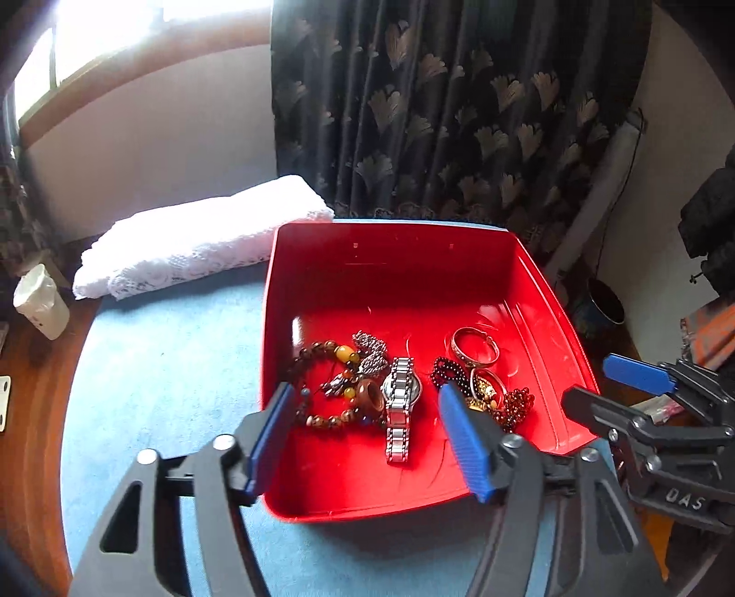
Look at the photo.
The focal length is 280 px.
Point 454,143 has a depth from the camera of 72.6 cm.
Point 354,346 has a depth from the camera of 24.4 cm.
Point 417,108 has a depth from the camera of 61.1 cm.
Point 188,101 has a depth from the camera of 51.0 cm.
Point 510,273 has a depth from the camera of 28.6 cm.
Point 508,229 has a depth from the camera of 100.6 cm.
